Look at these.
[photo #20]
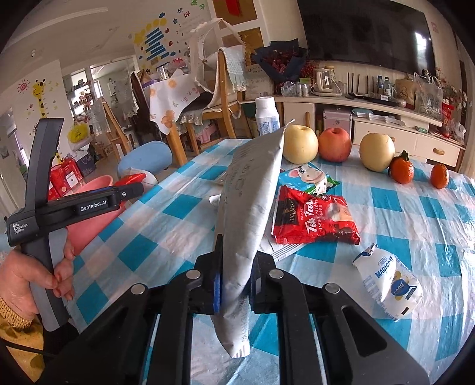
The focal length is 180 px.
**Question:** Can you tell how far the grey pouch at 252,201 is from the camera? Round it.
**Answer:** 0.09 m.

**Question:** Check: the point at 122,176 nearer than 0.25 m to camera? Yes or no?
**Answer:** No

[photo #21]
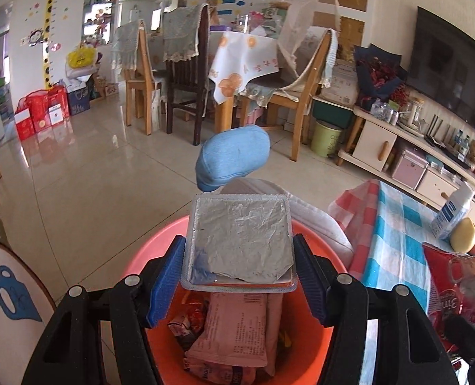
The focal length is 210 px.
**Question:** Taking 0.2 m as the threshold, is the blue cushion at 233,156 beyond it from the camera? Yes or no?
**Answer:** Yes

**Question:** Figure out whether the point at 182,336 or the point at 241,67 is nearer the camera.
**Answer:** The point at 182,336 is nearer.

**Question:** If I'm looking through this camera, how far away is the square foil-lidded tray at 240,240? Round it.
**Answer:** Its depth is about 0.12 m.

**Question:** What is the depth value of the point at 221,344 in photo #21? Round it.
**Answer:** Roughly 0.21 m from the viewpoint.

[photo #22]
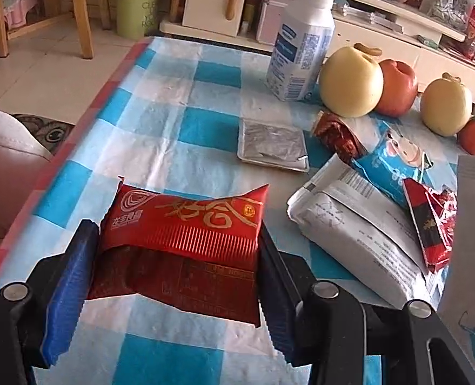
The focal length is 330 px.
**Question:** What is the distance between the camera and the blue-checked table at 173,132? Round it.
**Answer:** About 0.29 m from the camera.

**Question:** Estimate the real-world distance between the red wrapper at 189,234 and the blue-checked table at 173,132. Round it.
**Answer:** Roughly 0.20 m.

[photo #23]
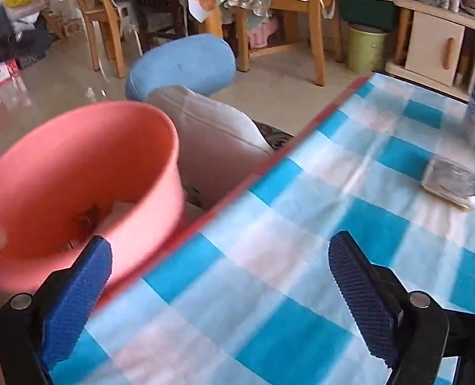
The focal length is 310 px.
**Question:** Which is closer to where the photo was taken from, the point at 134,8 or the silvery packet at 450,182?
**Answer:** The silvery packet at 450,182 is in front.

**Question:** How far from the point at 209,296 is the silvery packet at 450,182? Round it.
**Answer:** 0.24 m or so.

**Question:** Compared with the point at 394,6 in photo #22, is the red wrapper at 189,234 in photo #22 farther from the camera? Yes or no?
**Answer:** No

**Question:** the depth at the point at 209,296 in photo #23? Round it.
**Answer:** Around 0.20 m.

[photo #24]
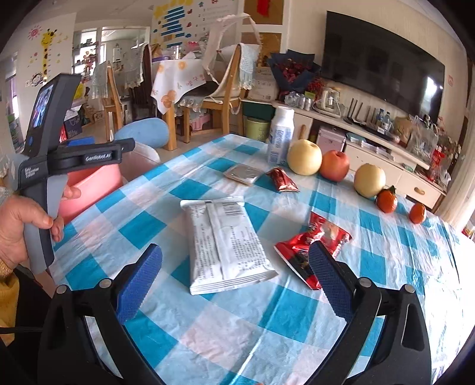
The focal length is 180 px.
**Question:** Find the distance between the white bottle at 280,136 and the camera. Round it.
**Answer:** Looks like 0.38 m.

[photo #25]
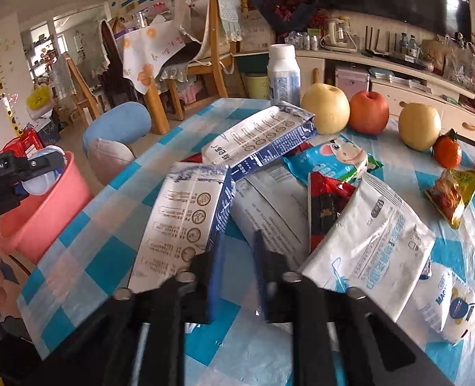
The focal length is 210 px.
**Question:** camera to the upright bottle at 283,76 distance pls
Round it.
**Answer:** 0.27 m or so.

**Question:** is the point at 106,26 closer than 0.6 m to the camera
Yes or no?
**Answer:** No

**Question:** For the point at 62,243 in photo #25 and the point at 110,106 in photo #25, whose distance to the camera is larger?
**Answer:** The point at 110,106 in photo #25 is the more distant one.

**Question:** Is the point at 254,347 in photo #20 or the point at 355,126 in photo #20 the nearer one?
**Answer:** The point at 254,347 in photo #20 is closest.

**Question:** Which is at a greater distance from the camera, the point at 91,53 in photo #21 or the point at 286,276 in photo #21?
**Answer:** The point at 91,53 in photo #21 is deeper.

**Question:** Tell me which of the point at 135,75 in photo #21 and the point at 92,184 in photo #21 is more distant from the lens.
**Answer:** That would be the point at 135,75 in photo #21.

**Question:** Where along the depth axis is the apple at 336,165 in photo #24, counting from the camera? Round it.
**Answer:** Its depth is about 0.36 m.

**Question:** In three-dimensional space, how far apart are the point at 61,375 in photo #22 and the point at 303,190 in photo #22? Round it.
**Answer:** Somewhere around 0.21 m.

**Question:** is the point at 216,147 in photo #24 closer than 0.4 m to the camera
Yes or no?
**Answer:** No

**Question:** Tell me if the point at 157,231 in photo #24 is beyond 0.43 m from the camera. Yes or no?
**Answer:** No

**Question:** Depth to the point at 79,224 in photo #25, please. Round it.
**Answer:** The depth is 0.23 m.

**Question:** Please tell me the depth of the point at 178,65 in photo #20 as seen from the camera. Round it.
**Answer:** About 1.21 m.

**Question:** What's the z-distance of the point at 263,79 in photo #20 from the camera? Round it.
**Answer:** 1.33 m from the camera.

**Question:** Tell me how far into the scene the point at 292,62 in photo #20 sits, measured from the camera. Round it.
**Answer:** The camera is 1.04 m from the point at 292,62 in photo #20.

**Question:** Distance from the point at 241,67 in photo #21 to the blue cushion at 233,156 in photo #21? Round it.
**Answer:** I get 0.81 m.

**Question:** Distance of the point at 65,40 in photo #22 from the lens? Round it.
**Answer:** It's about 1.28 m away.

